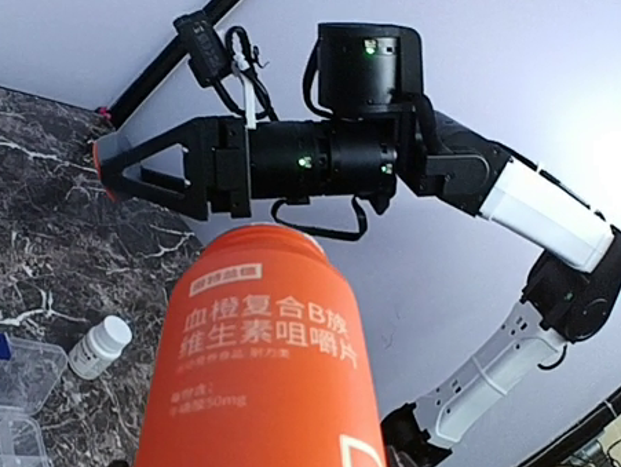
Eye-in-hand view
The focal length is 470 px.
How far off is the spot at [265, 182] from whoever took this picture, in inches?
12.6 inches
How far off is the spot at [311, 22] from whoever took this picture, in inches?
31.4 inches
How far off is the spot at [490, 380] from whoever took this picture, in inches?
19.2 inches
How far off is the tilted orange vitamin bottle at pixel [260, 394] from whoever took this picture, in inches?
3.0 inches
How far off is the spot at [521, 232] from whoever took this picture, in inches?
15.4 inches
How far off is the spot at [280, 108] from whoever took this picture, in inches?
32.2 inches
